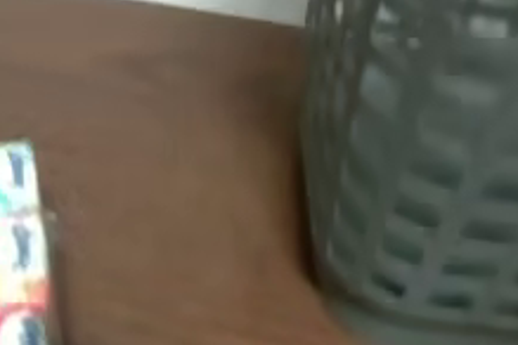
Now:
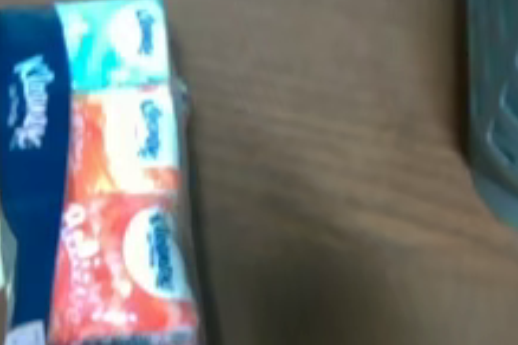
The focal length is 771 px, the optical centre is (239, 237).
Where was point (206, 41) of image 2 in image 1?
[73, 193]
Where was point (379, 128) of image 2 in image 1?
[235, 262]
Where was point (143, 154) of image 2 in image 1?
[14, 268]
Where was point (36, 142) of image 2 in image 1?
out of view
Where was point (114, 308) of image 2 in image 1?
out of view
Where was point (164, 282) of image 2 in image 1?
out of view
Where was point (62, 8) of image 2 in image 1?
out of view
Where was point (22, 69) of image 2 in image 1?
out of view
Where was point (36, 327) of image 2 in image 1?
out of view
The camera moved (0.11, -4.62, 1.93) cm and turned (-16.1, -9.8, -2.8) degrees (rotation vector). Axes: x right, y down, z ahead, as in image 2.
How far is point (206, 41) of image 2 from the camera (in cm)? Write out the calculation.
Match in image 1: (73, 193)
Lens distortion: small
Corrected for the turn = (73, 193) rotated by (16.1, 9.8, 2.8) degrees = (210, -36)
Shift in y = -36 − 41 = -77 px
Pixels from centre = -36 − 237 = -273 px
Depth = (focal length × move down − pixels from centre × move ahead) / shift = (771 × (-4.62) − (-273) × 1.93) / (-77) = (-3562.02 − (-526.89)) / (-77) = -3035.13 / (-77) = 39.4 cm
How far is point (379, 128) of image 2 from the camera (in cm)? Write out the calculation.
Match in image 1: (235, 262)
Lens distortion: small
Corrected for the turn = (235, 262) rotated by (16.1, 9.8, 2.8) degrees = (375, 43)
Shift in y = 43 − 128 = -85 px
Pixels from centre = 43 − 237 = -194 px
Depth = (focal length × move down − pixels from centre × move ahead) / shift = (771 × (-4.62) − (-194) × 1.93) / (-85) = (-3562.02 − (-374.42)) / (-85) = -3187.6 / (-85) = 37.5 cm
